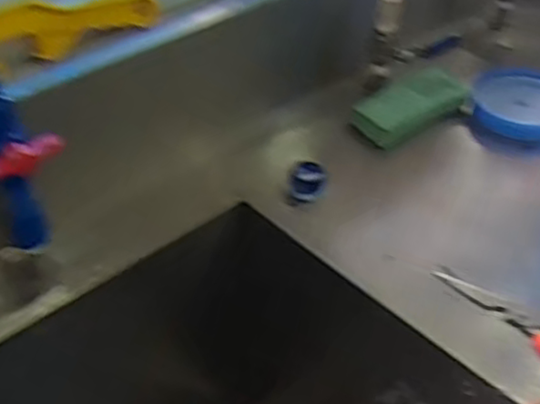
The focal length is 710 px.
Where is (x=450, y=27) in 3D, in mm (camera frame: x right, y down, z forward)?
(261, -253, 1010)

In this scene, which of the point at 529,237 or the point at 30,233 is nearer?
the point at 30,233

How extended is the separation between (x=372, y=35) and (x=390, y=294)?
340mm

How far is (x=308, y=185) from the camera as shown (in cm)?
72.1

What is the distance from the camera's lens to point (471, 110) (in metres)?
0.834

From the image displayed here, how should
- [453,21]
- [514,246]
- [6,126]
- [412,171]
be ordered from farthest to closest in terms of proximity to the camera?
[453,21], [412,171], [514,246], [6,126]

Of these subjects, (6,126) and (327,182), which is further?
(327,182)

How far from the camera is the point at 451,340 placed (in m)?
0.588

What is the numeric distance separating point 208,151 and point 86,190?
0.429ft

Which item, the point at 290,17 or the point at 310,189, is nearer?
the point at 310,189

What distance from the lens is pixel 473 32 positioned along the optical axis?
1.020 metres

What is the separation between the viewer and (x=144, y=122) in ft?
2.455

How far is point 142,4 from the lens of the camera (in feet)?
2.360

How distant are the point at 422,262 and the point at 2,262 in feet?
1.293

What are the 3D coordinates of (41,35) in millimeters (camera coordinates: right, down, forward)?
(-214, -157, 673)

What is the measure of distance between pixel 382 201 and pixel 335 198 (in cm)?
5.1

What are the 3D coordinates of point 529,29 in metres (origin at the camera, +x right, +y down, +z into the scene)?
(0.390, -0.259, 1.041)

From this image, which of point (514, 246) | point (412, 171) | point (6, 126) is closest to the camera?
point (6, 126)

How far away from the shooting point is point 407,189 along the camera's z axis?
760 millimetres

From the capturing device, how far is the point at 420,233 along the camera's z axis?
69.7cm

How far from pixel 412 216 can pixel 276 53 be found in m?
0.272

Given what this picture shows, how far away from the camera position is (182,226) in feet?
2.416

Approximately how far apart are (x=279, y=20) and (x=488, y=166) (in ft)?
0.965
